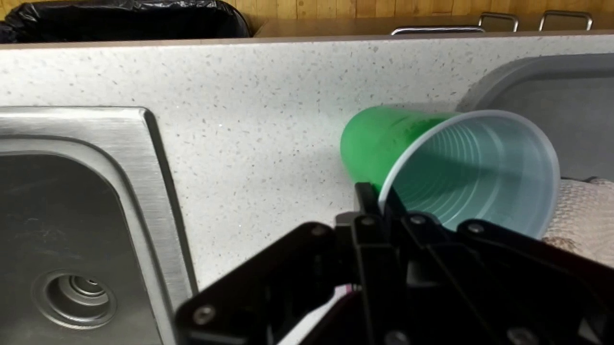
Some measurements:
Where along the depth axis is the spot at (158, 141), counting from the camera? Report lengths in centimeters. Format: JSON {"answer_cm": 27.9}
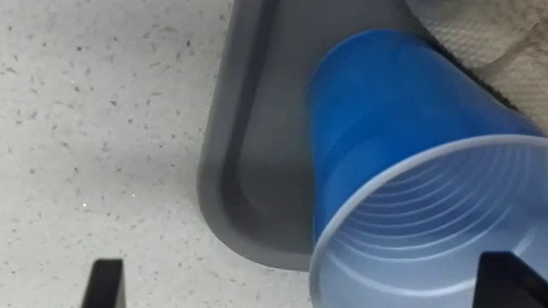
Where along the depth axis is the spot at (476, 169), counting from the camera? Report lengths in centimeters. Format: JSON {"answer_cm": 23.0}
